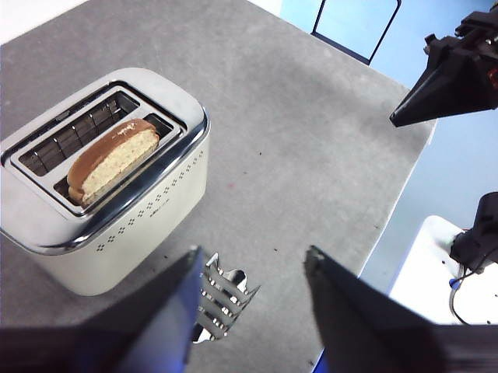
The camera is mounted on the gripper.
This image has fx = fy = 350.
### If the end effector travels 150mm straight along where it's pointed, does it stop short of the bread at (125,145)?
Yes.

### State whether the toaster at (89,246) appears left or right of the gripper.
Left.

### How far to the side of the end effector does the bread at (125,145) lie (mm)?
Left 127mm.

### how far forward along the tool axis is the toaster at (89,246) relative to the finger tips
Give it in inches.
7.7in.

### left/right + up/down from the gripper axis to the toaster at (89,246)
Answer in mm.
Left 164mm / down 107mm.

